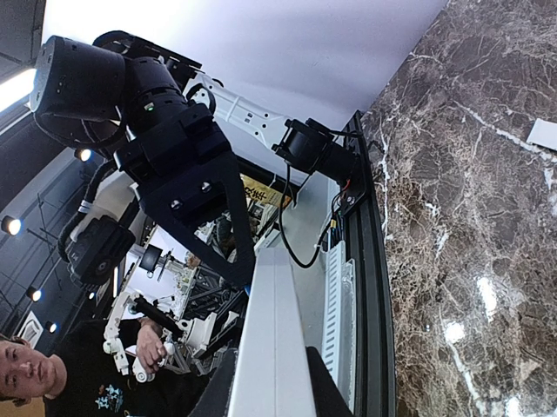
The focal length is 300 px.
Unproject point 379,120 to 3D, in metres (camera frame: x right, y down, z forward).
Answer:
(0.209, -0.170, 0.526)

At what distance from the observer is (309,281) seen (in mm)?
504

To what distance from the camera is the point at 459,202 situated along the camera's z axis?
0.257 metres

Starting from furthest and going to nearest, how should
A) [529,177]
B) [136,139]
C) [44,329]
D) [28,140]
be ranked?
1. [44,329]
2. [28,140]
3. [529,177]
4. [136,139]

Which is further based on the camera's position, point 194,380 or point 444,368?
point 194,380

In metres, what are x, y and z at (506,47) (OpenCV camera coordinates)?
(0.283, -0.193, 0.241)

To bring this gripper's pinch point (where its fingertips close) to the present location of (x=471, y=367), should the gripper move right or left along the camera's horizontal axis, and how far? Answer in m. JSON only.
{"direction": "right", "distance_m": 0.149}

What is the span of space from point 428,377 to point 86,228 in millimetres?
288

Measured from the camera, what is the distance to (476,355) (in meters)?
0.166

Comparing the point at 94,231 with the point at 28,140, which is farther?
the point at 28,140

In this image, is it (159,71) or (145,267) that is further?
(145,267)

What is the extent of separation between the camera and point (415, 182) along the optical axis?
34.6 centimetres

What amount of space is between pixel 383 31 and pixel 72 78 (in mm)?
591

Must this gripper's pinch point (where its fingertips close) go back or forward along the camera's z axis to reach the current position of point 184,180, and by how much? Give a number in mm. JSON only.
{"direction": "forward", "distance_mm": 80}

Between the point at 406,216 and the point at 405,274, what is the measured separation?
7.8 cm

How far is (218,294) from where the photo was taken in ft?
10.516

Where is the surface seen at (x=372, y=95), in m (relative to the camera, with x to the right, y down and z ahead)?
(0.233, -0.261, 0.622)

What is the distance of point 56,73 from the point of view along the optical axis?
0.138 metres

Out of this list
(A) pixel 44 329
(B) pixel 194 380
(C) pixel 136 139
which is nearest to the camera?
(C) pixel 136 139

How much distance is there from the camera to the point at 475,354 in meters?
0.168

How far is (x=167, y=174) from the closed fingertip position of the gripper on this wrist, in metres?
0.126

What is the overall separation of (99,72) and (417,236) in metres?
0.333

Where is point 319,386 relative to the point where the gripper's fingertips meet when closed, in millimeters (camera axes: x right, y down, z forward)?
(12, -7, -27)

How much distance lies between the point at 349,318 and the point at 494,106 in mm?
303

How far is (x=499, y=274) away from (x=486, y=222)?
0.170 feet

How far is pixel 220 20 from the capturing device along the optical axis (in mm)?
563

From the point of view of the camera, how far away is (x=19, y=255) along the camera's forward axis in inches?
119.15
